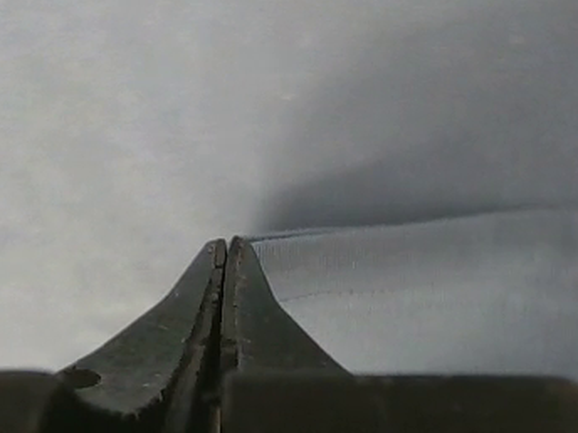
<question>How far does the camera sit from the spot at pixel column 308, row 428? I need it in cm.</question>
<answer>3.3 centimetres</answer>
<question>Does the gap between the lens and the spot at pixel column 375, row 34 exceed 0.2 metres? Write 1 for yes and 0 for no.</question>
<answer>0</answer>
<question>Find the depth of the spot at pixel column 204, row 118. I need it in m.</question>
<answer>0.162 metres</answer>
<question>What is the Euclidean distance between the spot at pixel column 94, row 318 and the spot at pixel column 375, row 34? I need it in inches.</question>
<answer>4.3 inches</answer>
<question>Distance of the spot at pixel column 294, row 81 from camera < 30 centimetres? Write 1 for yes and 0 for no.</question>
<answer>1</answer>
